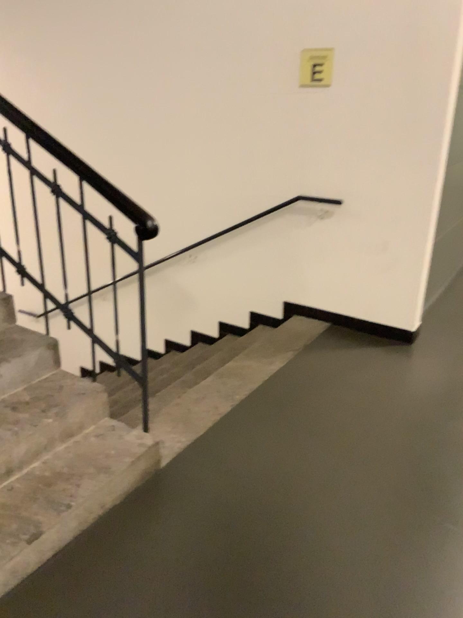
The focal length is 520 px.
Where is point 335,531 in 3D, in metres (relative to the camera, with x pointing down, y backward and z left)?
(0.85, -1.92, -0.39)

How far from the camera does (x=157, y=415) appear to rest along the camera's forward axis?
266cm

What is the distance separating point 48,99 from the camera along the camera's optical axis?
15.2 ft

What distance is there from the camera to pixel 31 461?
6.53 ft

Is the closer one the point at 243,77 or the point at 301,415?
the point at 301,415

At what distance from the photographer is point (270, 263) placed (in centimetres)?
388

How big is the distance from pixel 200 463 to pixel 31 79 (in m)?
3.99

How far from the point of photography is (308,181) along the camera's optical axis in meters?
3.53

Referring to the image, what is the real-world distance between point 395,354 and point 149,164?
7.98 ft

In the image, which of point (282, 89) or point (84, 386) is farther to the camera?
point (282, 89)

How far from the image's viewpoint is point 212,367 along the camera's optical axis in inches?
130

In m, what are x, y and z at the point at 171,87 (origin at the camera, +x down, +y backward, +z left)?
(-1.62, -3.89, 0.45)

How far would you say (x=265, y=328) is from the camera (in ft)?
12.4

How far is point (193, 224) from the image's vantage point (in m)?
4.16

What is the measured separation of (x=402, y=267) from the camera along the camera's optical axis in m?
3.33

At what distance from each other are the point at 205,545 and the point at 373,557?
594mm

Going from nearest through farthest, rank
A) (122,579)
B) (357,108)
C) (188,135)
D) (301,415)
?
(122,579), (301,415), (357,108), (188,135)

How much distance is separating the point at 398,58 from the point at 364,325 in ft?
5.60

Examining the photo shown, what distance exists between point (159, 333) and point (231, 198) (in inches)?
56.9

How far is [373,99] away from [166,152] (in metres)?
1.68

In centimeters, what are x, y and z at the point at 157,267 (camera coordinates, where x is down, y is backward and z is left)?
(-30, -447, 64)

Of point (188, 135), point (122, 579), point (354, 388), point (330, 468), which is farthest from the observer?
point (188, 135)
